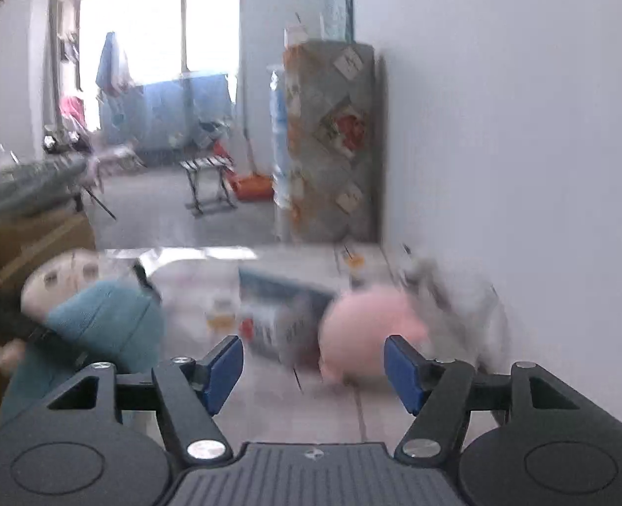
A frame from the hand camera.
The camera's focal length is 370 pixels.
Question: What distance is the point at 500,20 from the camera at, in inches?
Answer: 10.0 in.

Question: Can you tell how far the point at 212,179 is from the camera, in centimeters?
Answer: 258.3 cm.

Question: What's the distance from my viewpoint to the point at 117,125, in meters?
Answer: 3.623 m.

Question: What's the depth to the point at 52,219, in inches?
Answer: 19.7 in.

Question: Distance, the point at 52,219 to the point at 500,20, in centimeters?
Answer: 66.8 cm.

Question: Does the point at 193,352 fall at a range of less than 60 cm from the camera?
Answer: Yes.

